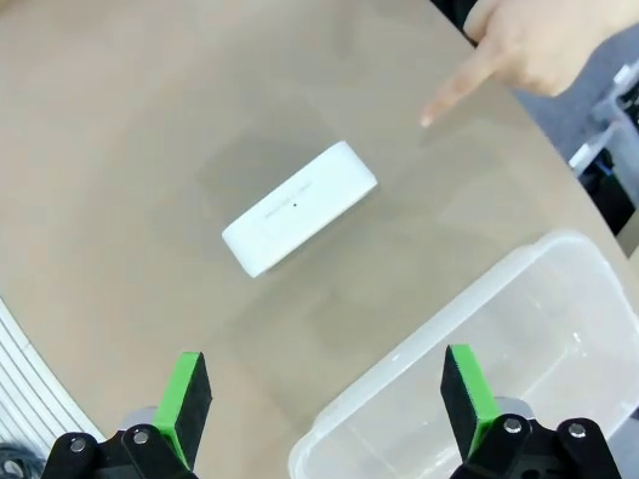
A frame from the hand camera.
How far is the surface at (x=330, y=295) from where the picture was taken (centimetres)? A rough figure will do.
approximately 43 centimetres
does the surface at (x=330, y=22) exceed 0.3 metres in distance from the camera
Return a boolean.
true
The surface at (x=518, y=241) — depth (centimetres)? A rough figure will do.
approximately 43 centimetres
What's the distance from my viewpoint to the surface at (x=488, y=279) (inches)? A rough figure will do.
approximately 15 inches
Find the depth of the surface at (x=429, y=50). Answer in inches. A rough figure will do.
approximately 17 inches
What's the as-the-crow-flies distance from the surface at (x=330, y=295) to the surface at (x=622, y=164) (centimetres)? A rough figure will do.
approximately 132 centimetres
